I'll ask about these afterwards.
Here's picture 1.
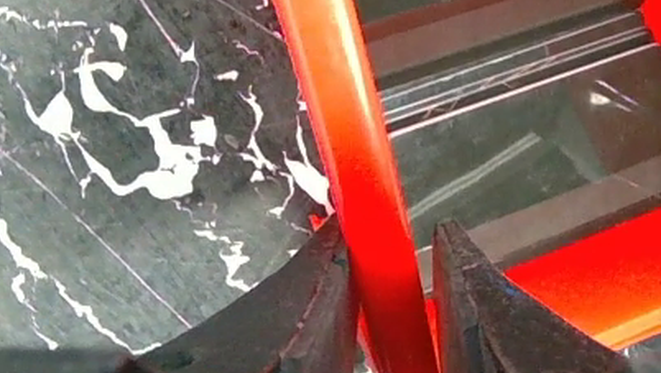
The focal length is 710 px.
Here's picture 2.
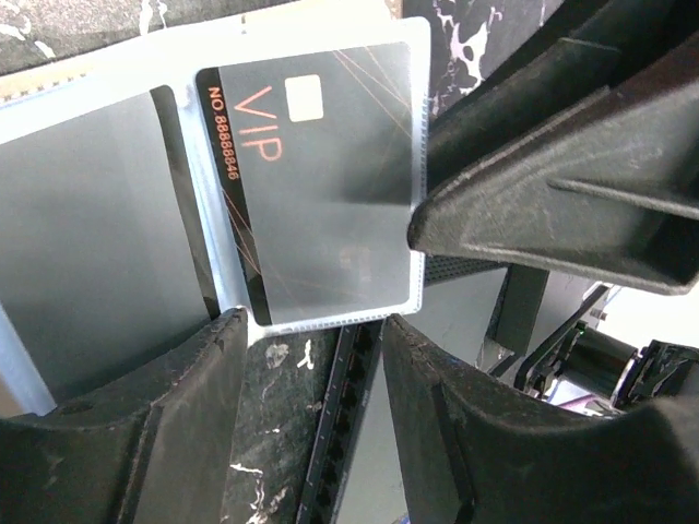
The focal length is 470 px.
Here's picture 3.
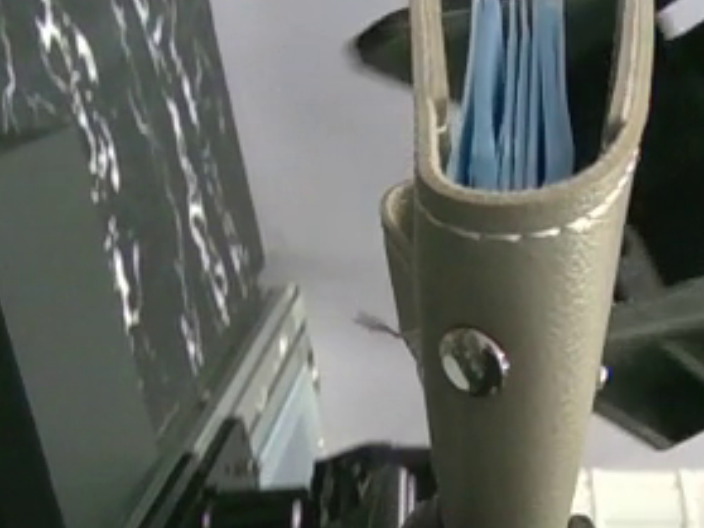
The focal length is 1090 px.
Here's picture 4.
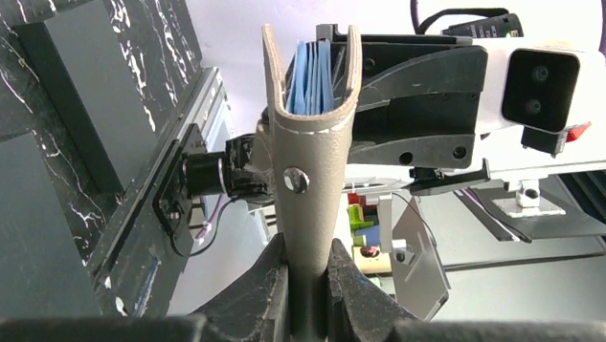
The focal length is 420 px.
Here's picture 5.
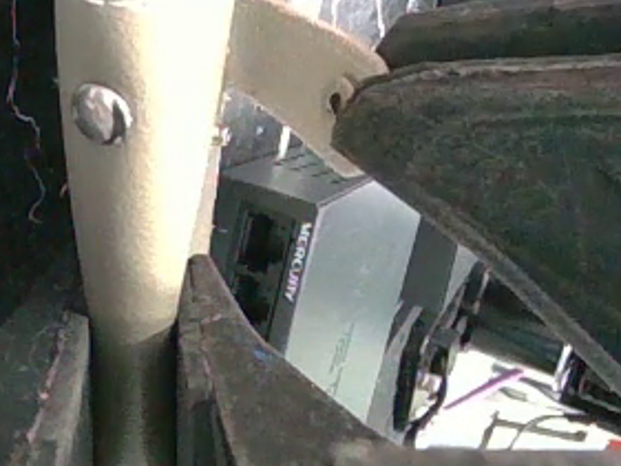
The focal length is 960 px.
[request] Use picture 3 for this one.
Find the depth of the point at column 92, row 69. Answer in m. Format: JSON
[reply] {"estimate_m": 0.591}
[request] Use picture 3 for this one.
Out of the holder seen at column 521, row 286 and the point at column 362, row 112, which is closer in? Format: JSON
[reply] {"estimate": "holder seen at column 521, row 286"}
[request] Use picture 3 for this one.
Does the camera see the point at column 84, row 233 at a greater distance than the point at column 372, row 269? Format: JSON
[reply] {"estimate": false}
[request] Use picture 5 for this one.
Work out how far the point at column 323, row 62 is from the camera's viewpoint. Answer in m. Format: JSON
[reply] {"estimate_m": 0.147}
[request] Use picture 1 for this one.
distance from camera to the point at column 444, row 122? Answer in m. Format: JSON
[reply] {"estimate_m": 0.187}
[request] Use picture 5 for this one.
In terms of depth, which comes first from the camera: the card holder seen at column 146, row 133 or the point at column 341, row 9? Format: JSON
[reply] {"estimate": "card holder seen at column 146, row 133"}
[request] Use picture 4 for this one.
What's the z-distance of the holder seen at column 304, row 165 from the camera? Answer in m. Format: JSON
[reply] {"estimate_m": 0.091}
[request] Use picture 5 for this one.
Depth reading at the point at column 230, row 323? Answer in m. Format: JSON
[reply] {"estimate_m": 0.110}
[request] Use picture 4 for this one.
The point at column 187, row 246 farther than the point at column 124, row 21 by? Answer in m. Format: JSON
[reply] {"estimate_m": 0.090}
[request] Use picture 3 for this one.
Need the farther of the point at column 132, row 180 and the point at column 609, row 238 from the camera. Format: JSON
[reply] {"estimate": "point at column 132, row 180"}
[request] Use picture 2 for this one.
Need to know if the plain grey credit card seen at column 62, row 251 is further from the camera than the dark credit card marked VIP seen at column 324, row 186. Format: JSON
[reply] {"estimate": false}
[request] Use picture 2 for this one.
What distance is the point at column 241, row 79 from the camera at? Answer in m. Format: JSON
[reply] {"estimate_m": 0.108}
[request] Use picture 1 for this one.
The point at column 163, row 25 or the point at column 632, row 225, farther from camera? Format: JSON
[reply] {"estimate": "point at column 632, row 225"}
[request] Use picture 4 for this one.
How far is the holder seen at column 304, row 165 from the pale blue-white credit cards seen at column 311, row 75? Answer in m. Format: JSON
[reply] {"estimate_m": 0.025}
